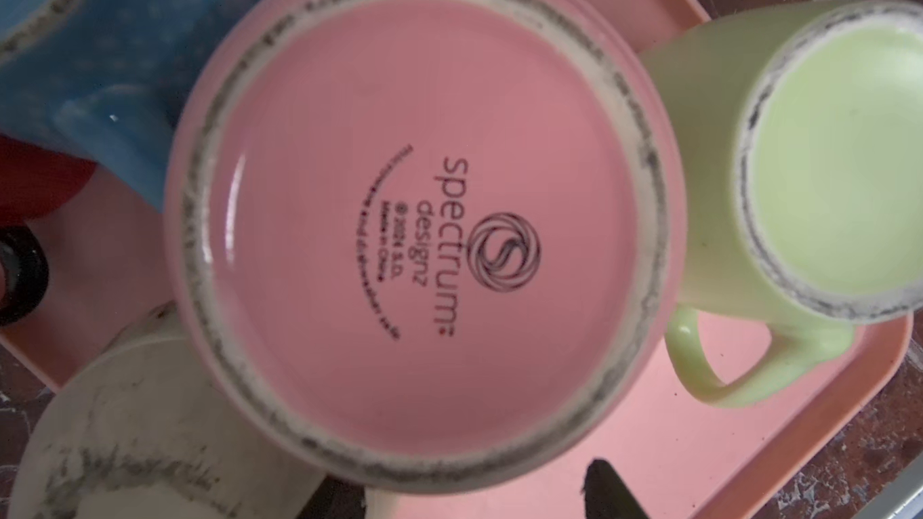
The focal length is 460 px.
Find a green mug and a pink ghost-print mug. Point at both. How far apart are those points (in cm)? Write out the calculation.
Green mug: at (868, 160), depth ~ 8.8 cm
Pink ghost-print mug: at (424, 217), depth ~ 7.4 cm
Gap across the image ~ 8.5 cm
Depth gap = 8.8 - 7.4 = 1.4 cm
Straight-line distance = sqrt(gap across the image**2 + depth gap**2) = sqrt(8.5**2 + 1.4**2) = 8.6 cm
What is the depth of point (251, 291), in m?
0.070
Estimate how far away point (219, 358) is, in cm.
7.0
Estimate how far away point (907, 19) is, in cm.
8.5
